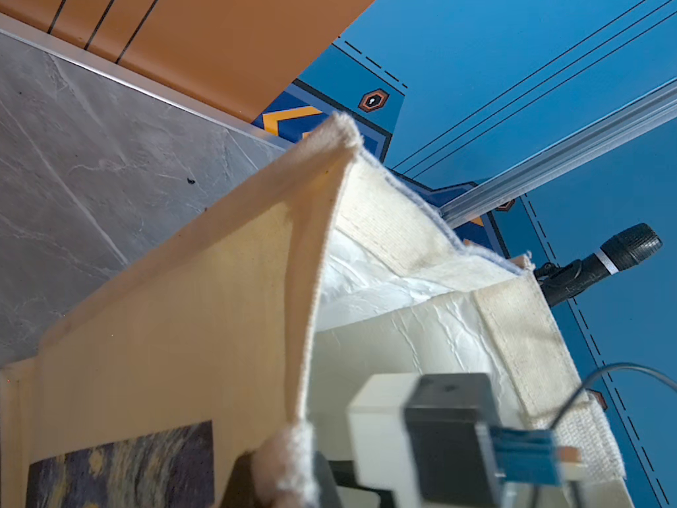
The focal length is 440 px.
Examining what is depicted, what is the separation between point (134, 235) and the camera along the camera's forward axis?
385mm

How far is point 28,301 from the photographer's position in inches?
11.73

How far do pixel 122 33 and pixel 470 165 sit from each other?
714mm

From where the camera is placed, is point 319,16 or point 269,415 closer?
point 269,415

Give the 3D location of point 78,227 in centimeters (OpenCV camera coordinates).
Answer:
(-22.0, -2.1, 34.6)

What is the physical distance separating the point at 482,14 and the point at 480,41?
0.150ft

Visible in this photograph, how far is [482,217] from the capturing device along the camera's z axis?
108.0 cm

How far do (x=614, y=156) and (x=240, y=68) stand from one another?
770mm

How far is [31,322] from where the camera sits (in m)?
0.296

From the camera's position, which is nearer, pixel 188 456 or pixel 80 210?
pixel 188 456

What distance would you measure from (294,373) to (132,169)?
0.381 m

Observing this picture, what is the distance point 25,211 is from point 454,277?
31.7 centimetres

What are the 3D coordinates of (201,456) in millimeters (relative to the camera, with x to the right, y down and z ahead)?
(-39, 53, 123)

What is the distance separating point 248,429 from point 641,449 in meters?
0.990

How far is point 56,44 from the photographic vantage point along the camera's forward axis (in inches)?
15.57

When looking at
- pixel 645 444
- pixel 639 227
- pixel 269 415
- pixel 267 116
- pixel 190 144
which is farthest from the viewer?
pixel 645 444

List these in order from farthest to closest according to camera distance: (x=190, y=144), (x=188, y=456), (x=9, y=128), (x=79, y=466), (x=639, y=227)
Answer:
(x=639, y=227) > (x=190, y=144) > (x=9, y=128) > (x=79, y=466) > (x=188, y=456)

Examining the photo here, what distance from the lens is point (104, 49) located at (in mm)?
455

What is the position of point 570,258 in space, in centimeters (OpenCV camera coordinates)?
(46.0, 0.4, 96.6)

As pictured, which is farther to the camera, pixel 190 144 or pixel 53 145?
pixel 190 144

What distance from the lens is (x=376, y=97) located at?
683 millimetres

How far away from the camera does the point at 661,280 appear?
2.893ft

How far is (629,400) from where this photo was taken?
89.5cm
